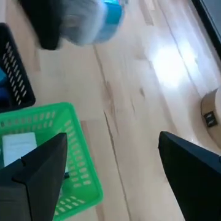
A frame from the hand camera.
Compute the depth of the green basket at (82, 154) in camera coordinates. Answer in mm. -> 220 millimeters
Let me know whether the surface at (156, 175) is farther from the camera than 150 millimeters. Reply YES or NO. -> YES
Is the surface at (154, 27) in excess of 1000 millimeters from the lens? Reply YES or NO. -> NO
Could you tell me how far apart the surface at (113, 78) and the surface at (50, 154) really are? Answer in mm. -> 276 millimeters
